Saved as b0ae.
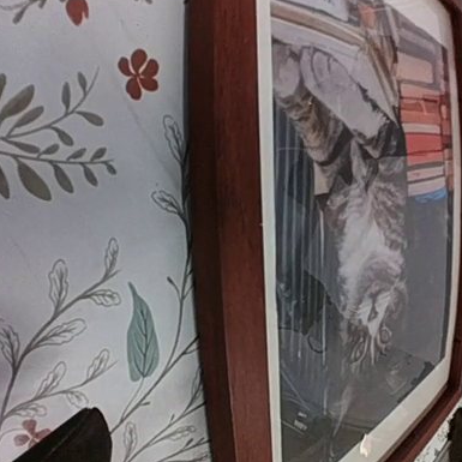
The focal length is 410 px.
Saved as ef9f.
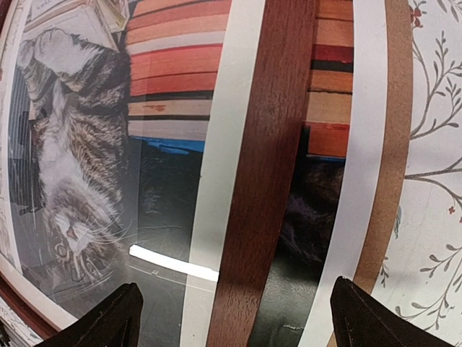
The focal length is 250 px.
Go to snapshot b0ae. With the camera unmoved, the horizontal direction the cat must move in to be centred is left.
